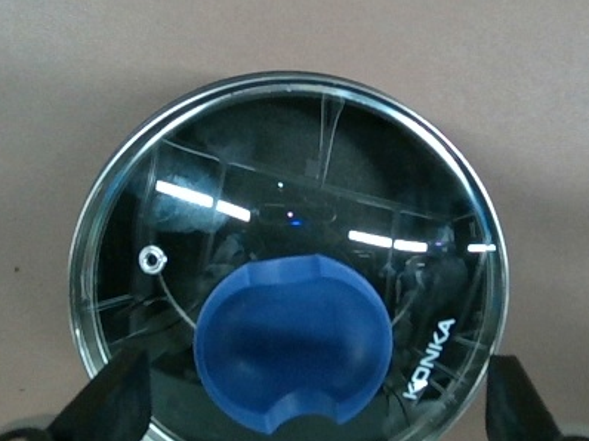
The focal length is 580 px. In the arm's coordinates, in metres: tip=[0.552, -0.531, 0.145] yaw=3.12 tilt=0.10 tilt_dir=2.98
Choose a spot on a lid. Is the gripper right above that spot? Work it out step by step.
Lid: pixel (286, 237)
Going straight down, the gripper lands at: (317, 360)
Gap right in the image ≈ -0.011 m
Gap up in the image ≈ 0.025 m
Image right, in the arm's axes = (cos(yaw), sin(yaw)) = (cos(3.12), sin(3.12)) = (-1.000, 0.022)
Image up, in the arm's axes = (-sin(yaw), cos(yaw)) = (-0.022, -1.000)
Move = gap right × image right + gap up × image up = -0.011 × (-1.000, 0.022) + 0.025 × (-0.022, -1.000) = (0.010, -0.025) m
Target = tip + move = (0.552, -0.531) + (0.010, -0.025) = (0.562, -0.556) m
Length of the move = √(0.010² + (-0.025)²) = 0.027 m
Lined up (within 0.02 m)? 0.027 ≥ 0.02, so no
